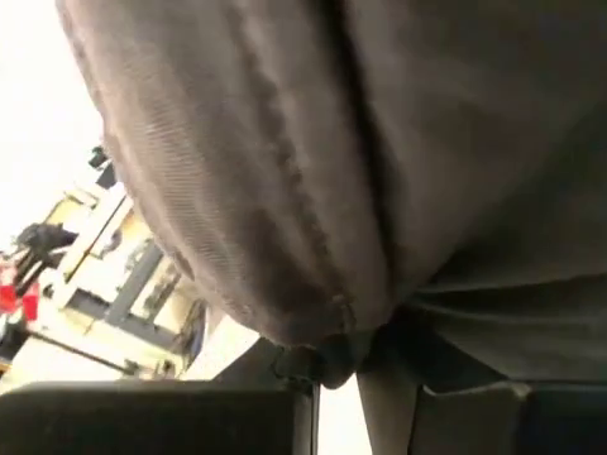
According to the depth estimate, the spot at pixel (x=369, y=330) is 75 mm from the camera.
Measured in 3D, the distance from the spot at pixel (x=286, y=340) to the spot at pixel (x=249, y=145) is 32 mm.
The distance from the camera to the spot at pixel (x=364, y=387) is 85 mm.
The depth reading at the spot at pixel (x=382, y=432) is 75 mm.
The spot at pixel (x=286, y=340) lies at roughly 69 mm from the camera.
